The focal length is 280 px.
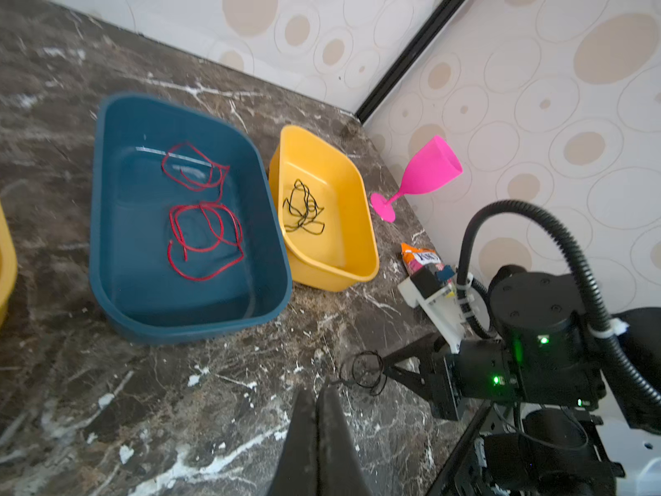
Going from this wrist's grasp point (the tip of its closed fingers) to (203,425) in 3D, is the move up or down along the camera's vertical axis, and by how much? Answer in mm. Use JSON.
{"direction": "down", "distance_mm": 91}

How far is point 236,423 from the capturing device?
250mm

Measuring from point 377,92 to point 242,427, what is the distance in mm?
826

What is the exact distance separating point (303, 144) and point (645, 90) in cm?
58.9

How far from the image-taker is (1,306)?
14.5cm

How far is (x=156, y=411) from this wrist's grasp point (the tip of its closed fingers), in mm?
197

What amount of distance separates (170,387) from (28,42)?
1.298ft

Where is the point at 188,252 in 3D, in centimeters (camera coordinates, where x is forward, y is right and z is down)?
(29.3, -15.5, 0.5)

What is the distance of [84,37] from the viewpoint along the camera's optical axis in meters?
0.348

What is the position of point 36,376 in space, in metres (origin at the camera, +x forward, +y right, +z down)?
(0.184, -0.207, 0.084)

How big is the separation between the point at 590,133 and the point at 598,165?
6.0 centimetres

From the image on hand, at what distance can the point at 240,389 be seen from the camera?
0.265 meters

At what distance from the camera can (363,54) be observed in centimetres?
70.0

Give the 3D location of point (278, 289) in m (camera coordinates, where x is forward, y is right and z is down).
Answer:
(0.284, -0.055, 0.040)

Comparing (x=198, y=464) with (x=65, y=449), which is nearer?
(x=65, y=449)

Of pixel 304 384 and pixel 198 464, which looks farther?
pixel 304 384

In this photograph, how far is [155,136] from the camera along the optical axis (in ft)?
1.019

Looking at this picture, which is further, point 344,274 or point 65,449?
point 344,274

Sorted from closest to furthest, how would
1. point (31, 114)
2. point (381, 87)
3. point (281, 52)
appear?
point (31, 114), point (281, 52), point (381, 87)

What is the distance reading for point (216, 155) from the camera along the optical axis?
1.172 ft

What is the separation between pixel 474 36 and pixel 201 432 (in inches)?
33.97

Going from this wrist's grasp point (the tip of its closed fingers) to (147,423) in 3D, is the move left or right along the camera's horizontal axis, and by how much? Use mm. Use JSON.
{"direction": "left", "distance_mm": 138}

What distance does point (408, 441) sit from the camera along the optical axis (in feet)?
1.186

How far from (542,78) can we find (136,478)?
844 mm

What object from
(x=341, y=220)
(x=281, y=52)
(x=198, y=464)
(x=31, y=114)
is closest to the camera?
(x=198, y=464)

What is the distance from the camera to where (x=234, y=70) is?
1.748 ft

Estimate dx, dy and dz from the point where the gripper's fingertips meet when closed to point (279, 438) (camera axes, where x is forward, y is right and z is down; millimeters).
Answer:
(172, -44, 121)
